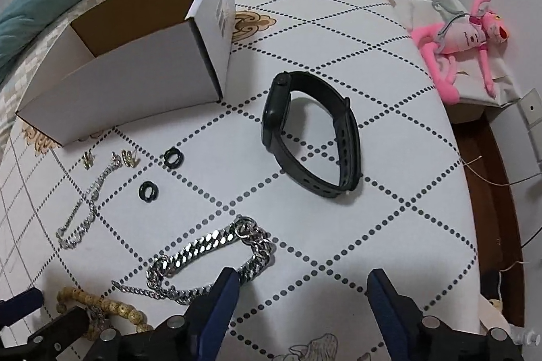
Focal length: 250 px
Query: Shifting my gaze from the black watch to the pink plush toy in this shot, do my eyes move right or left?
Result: right
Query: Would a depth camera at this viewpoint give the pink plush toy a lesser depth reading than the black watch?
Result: no
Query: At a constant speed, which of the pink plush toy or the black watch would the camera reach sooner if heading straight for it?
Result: the black watch
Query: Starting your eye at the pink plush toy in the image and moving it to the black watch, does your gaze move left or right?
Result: left
